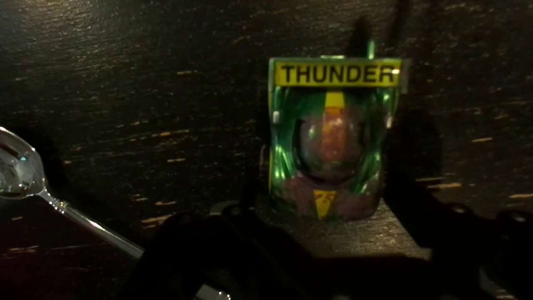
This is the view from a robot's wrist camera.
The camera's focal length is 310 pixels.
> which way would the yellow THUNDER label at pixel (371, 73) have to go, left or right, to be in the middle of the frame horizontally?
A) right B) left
B
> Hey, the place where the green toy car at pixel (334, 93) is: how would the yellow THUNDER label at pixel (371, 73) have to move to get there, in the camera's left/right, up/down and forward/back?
0.5 inches to the left / 0.3 inches down / 0.2 inches forward.
